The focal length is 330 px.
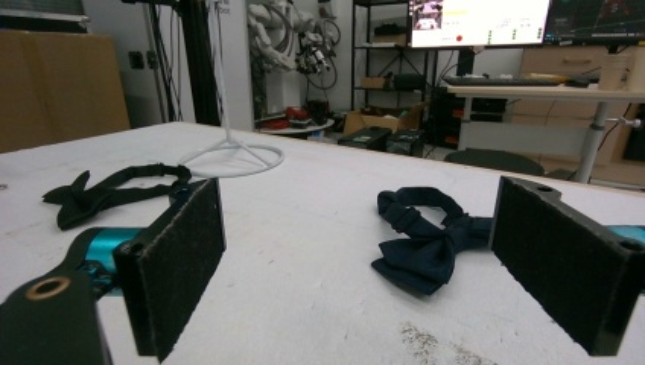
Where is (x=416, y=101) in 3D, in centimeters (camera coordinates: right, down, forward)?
(86.8, -74.8, 306.0)

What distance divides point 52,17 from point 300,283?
2.21 metres

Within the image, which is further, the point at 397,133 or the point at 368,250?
the point at 397,133

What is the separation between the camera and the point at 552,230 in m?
0.08

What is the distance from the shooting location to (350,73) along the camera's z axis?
334.1 cm

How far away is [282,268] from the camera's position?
22.4 centimetres

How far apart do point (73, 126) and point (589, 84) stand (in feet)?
7.78

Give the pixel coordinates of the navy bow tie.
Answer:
(425, 241)

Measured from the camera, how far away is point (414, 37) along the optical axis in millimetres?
1627

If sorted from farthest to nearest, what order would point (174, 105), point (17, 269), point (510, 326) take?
point (174, 105), point (17, 269), point (510, 326)

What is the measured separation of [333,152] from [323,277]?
286 mm

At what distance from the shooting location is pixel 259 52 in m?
2.80

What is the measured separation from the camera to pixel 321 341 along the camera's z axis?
0.547 feet

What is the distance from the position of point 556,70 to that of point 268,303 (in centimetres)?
249.9

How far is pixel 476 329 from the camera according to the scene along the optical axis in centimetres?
17.2

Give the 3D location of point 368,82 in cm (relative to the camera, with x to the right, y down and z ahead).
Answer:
(43.3, -92.1, 307.4)

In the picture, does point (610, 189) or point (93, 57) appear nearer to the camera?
point (610, 189)

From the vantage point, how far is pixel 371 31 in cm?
315.3
